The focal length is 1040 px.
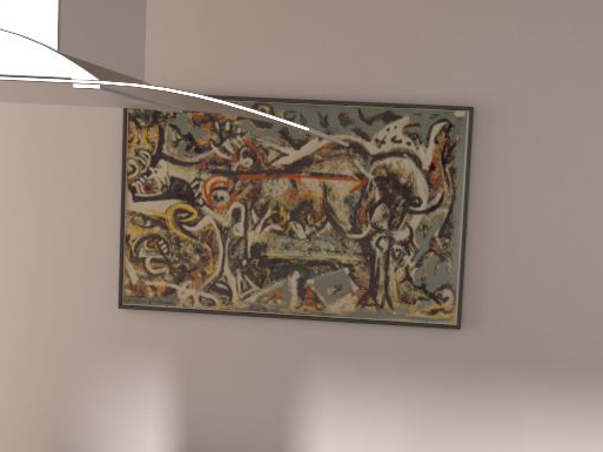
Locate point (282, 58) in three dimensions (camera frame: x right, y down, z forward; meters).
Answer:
(-0.07, -0.61, 3.83)

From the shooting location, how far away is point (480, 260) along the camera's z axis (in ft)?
12.3

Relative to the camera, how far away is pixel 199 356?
392 centimetres

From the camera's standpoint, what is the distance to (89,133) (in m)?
3.96

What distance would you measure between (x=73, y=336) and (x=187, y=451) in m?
0.61

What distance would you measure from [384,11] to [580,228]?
1044 millimetres

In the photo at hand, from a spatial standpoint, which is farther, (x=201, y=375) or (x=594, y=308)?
(x=201, y=375)

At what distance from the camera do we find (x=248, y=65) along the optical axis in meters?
3.85

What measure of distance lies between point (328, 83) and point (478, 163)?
2.02ft

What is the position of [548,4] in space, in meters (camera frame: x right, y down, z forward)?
(0.87, -0.78, 3.68)

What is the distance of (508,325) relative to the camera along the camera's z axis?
3732 mm

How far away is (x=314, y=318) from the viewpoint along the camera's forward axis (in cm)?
382

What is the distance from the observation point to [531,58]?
12.1 feet

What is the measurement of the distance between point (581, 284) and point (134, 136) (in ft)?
5.63

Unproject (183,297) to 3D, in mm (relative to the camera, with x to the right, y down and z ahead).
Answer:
(-435, 268, 3905)

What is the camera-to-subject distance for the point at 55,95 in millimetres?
1105

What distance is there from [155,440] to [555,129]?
1.88 metres

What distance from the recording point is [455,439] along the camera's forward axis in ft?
12.4

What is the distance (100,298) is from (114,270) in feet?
0.40

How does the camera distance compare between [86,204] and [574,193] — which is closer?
[574,193]
